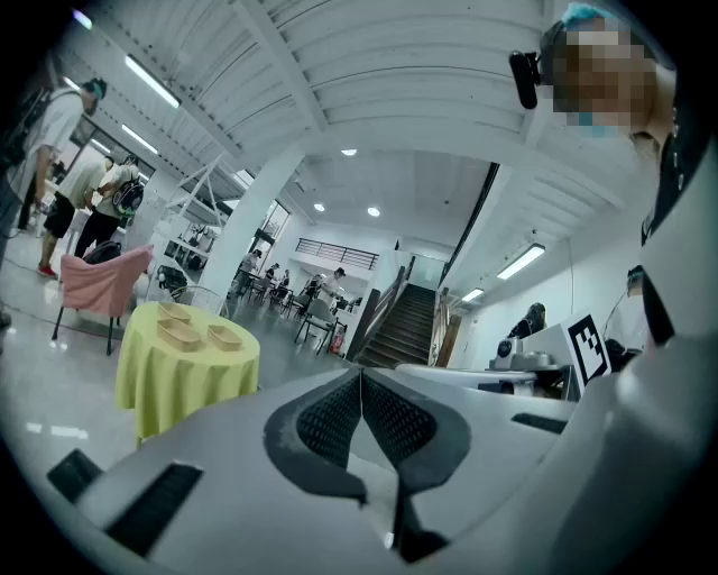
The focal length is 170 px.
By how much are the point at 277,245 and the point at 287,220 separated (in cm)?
130.8

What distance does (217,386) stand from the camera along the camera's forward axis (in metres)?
0.44

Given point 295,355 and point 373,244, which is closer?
point 295,355

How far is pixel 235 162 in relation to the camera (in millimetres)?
2263

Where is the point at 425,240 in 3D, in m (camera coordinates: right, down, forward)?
(3.086, -2.124, 7.374)

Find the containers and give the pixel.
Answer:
(181,334)

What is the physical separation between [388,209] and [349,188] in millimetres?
1779

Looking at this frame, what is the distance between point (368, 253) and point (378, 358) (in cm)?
526.3

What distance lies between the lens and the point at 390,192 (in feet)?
18.73

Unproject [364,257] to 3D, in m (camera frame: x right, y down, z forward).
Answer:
(0.229, -1.268, 7.279)

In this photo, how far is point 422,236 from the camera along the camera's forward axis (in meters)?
7.16

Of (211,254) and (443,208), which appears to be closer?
(211,254)

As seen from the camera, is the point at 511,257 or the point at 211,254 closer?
the point at 211,254

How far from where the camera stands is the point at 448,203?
5.24 meters

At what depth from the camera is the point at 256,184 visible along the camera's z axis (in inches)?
57.79

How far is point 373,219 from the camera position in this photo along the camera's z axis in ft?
24.01

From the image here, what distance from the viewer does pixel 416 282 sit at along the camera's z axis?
7.02 meters

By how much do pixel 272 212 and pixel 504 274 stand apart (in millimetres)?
8580
